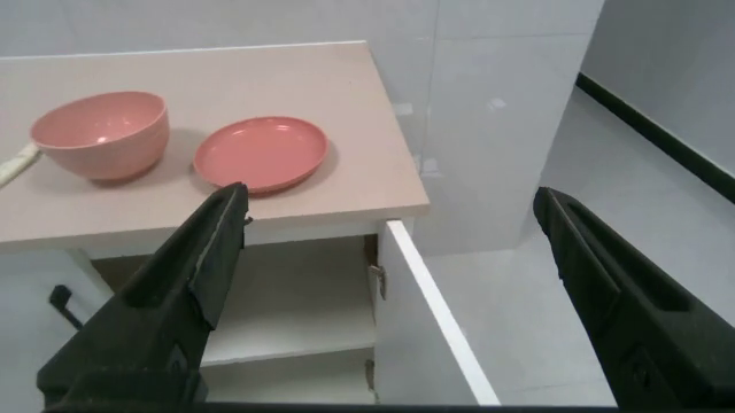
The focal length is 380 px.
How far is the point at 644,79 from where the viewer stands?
1.759 meters

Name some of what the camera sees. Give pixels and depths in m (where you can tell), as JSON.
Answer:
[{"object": "bowl", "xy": [102, 135]}, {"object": "white cabinet door", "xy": [431, 321], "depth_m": 0.369}]

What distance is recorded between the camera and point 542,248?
135.3cm

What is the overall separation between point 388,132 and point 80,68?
0.687 metres

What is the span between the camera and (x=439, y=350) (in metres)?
0.363

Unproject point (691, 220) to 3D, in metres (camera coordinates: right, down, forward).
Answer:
(1.270, 0.069, 1.426)

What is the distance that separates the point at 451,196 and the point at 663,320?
48.09 inches

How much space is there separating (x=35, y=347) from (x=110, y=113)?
0.392 m

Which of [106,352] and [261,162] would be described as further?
[261,162]

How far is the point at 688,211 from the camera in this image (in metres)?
1.459

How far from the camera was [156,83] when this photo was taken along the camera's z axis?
70.6cm

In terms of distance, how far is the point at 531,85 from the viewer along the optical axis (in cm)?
100.4

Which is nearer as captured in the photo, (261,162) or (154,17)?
(261,162)

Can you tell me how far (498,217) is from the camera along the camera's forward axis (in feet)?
4.423

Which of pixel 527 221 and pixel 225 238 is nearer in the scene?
pixel 225 238

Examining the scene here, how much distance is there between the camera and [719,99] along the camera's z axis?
145.2 centimetres

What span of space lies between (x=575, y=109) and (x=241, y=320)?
1978 mm

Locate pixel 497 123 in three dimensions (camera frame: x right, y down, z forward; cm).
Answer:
(38.8, -23.3, 108.2)
